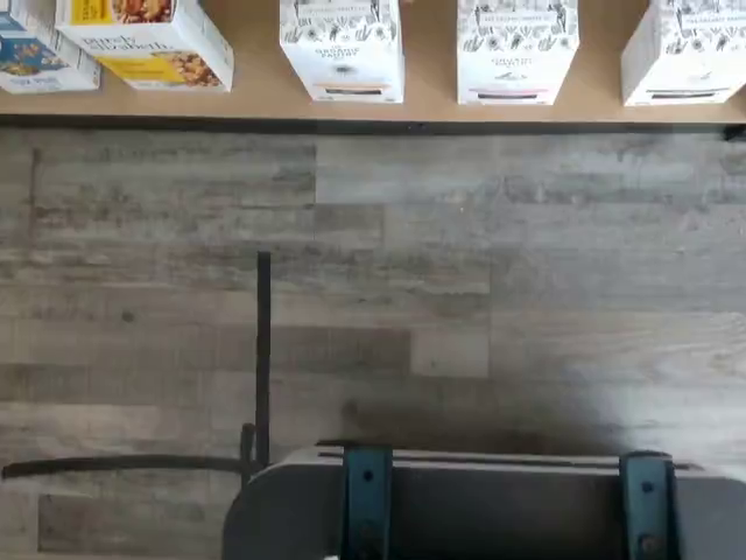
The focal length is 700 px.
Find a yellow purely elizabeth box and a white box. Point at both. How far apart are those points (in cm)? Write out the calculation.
Yellow purely elizabeth box: pixel (159, 43), depth ≈ 78.3 cm
White box: pixel (340, 46), depth ≈ 74.6 cm
Difference in the image plane ≈ 20.4 cm
Depth difference = 78.3 − 74.6 = 3.7 cm
Distance = √(difference in the image plane² + depth difference²) = √(20.4² + 3.7²) = 20.7 cm
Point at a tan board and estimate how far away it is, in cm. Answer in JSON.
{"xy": [268, 92], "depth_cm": 93.1}
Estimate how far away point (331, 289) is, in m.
0.979
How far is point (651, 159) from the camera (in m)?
0.944
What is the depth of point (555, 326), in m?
0.942
